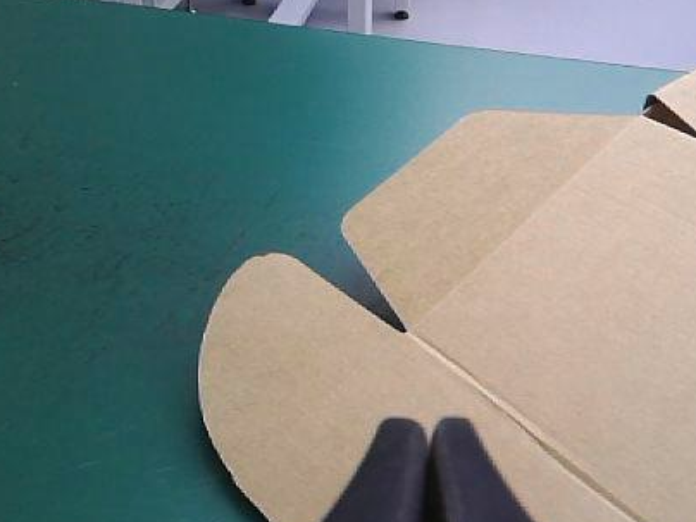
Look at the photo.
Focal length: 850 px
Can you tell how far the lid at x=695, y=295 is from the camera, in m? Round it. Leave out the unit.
0.37

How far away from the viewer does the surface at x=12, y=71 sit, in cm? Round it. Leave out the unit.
70

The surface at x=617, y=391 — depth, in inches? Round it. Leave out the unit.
14

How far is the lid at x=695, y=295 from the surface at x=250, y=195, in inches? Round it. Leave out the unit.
12

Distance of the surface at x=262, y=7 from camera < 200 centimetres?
No

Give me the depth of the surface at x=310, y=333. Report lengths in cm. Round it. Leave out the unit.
40

